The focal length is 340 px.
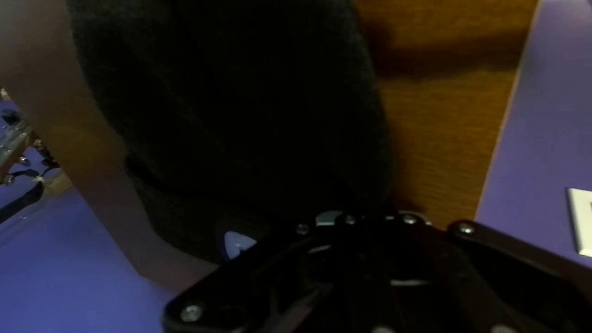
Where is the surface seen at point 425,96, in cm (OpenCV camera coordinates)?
(5.0, -2.8, 13.4)

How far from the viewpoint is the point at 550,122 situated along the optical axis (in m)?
0.64

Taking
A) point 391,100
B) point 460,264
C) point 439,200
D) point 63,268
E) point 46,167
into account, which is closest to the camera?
point 460,264

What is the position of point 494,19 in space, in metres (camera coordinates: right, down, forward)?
(0.063, -0.048, 0.109)

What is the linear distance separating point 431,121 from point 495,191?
1.497ft

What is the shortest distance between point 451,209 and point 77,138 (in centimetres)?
29.1

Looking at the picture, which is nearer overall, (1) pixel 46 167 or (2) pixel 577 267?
(2) pixel 577 267

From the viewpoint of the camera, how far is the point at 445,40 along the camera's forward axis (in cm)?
11.9

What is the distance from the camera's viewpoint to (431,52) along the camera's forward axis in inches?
4.86

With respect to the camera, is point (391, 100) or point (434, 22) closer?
point (434, 22)

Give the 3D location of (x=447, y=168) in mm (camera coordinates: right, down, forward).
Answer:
(66, 0, 150)

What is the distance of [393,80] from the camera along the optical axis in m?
0.14

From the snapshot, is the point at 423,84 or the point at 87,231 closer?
the point at 423,84

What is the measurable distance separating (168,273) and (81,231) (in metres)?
0.26

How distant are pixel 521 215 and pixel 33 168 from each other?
2.672ft

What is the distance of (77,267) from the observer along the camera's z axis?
50.2cm

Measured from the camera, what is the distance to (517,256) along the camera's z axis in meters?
0.10

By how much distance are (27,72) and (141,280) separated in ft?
1.02

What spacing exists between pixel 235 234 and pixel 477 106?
146 millimetres

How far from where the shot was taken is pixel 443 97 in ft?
0.43

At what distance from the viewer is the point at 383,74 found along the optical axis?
0.14 m

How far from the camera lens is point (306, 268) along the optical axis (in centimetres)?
12.0

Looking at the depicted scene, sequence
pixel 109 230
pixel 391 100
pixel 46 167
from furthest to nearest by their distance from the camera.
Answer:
pixel 46 167
pixel 109 230
pixel 391 100
